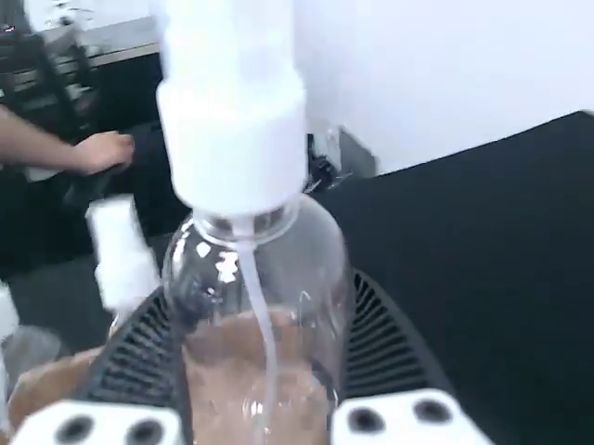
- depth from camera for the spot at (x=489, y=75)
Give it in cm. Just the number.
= 65.9
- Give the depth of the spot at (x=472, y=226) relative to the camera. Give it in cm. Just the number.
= 34.7
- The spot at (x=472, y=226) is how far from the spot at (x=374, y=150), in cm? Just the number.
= 83.2
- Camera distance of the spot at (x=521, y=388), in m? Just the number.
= 0.234
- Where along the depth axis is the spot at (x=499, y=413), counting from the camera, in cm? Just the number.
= 22.5
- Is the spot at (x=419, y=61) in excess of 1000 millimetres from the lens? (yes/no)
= No
